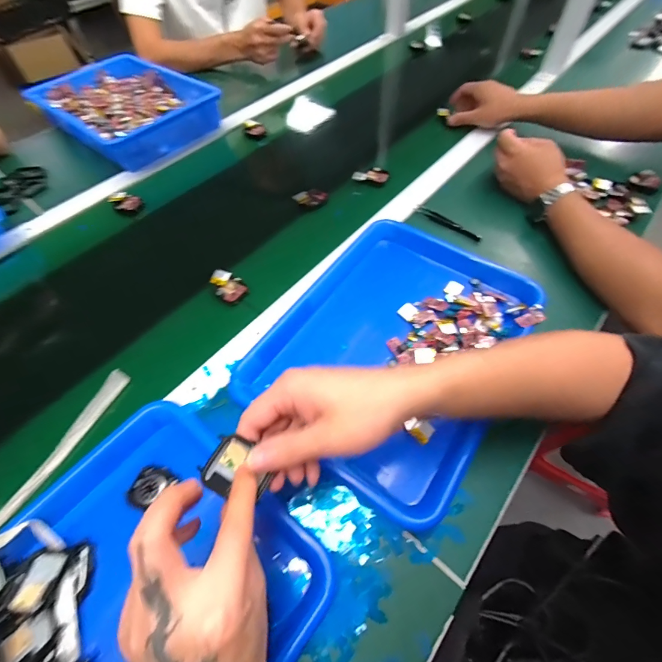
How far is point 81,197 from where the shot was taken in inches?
22.48

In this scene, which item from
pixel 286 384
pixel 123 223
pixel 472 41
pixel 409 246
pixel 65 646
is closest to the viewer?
pixel 286 384

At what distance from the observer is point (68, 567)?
0.284 m

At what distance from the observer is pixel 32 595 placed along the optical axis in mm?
270

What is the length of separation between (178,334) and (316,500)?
257 millimetres

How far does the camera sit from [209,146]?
0.675m

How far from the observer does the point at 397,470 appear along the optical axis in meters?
0.335

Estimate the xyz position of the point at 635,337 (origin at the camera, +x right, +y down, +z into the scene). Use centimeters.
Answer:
(25.6, 0.5, 28.3)

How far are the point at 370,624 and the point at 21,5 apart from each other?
2614 mm

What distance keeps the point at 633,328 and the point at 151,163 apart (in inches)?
30.60

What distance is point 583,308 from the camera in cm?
44.9

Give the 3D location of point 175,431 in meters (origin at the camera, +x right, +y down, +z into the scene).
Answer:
(-0.159, 0.103, 0.345)

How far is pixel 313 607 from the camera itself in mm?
274

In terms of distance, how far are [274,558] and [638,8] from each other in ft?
7.516

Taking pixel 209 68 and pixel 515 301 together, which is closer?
pixel 515 301

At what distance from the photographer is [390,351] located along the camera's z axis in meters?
0.403

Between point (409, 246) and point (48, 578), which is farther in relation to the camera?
point (409, 246)

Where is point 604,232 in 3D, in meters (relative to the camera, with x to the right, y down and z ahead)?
(0.345, -0.125, 0.425)

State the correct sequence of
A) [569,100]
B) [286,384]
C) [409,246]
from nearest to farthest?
[286,384] < [409,246] < [569,100]

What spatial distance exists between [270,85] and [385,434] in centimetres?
91.8

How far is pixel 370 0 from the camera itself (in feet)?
5.574

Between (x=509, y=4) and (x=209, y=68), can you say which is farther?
(x=509, y=4)

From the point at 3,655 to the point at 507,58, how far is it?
2322 mm
